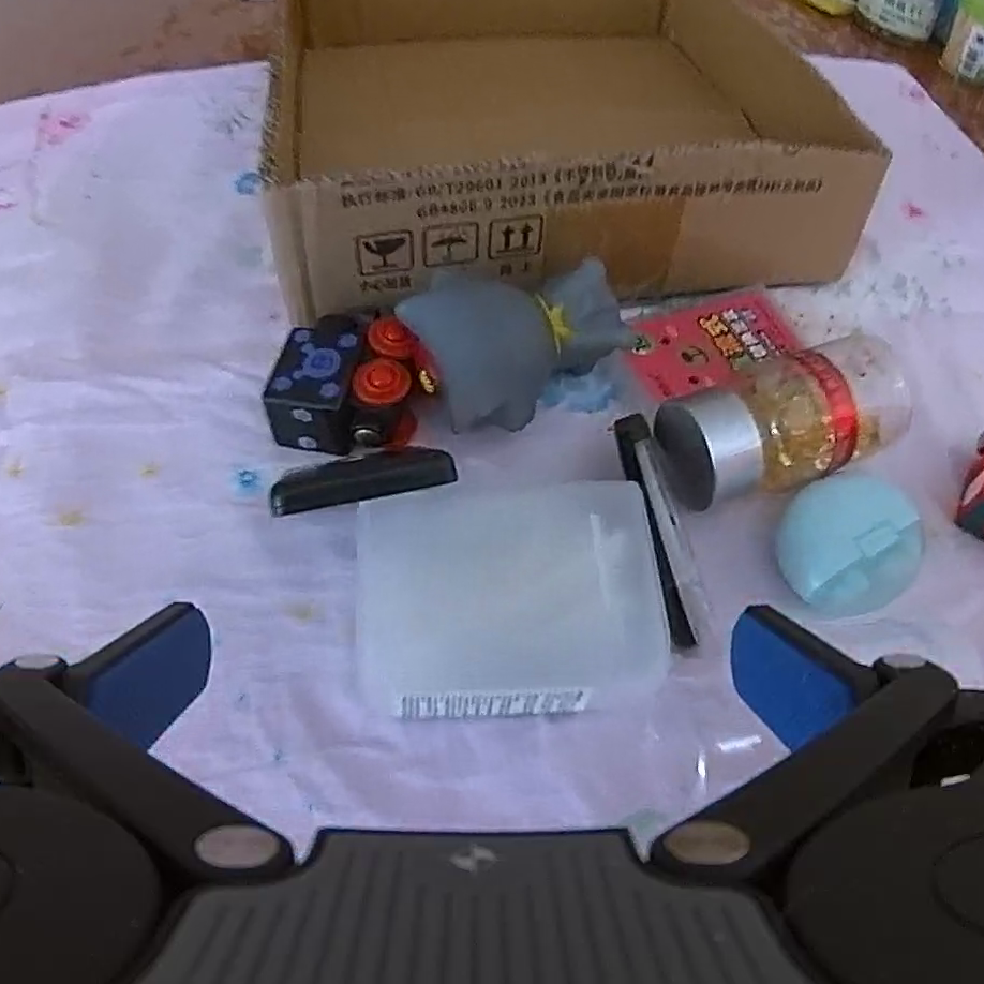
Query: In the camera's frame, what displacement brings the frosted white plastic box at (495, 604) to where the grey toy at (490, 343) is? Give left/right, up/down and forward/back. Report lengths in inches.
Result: Left by 0 inches, up by 3 inches, forward by 2 inches
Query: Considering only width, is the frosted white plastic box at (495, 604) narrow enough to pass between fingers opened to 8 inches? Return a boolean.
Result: True
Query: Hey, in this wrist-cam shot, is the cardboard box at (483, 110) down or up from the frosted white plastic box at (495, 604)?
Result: Up
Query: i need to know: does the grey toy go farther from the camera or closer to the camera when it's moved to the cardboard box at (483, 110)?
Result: Farther
